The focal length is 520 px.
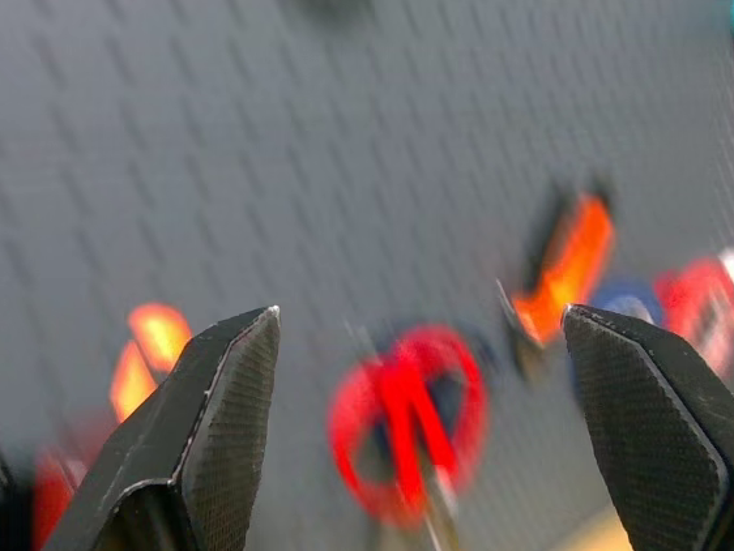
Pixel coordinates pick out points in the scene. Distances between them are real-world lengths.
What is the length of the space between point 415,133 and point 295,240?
9.9 cm

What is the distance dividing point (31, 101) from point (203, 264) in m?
0.096

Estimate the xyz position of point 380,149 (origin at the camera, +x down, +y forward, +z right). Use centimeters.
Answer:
(-7.2, 29.6, 0.8)

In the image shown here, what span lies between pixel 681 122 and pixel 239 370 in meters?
0.525

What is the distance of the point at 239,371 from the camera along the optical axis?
8.0 centimetres

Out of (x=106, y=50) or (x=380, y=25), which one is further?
(x=380, y=25)

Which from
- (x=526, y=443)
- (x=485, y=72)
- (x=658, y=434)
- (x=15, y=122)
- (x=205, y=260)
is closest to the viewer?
(x=658, y=434)

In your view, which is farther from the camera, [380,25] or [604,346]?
[380,25]

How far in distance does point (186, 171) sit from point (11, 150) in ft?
0.223

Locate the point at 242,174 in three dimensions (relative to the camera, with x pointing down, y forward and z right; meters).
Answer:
(-0.050, 0.255, -0.061)

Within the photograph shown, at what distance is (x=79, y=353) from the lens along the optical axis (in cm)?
23.1

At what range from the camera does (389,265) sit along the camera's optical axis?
0.316m

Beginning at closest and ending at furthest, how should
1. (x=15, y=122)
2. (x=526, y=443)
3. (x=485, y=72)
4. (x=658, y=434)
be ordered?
(x=658, y=434), (x=15, y=122), (x=485, y=72), (x=526, y=443)

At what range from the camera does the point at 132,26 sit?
0.220 m

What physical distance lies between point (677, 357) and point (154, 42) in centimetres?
23.4

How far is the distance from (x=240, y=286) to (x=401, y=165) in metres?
0.118

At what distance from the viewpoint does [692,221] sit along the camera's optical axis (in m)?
0.516

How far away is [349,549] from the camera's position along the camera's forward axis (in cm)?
34.3

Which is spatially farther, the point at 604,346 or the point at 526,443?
the point at 526,443

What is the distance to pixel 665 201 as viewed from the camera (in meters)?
0.480

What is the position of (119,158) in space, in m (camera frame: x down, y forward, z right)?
(-0.051, 0.226, -0.108)

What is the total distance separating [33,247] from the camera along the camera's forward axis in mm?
215

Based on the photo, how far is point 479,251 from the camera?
0.356 m
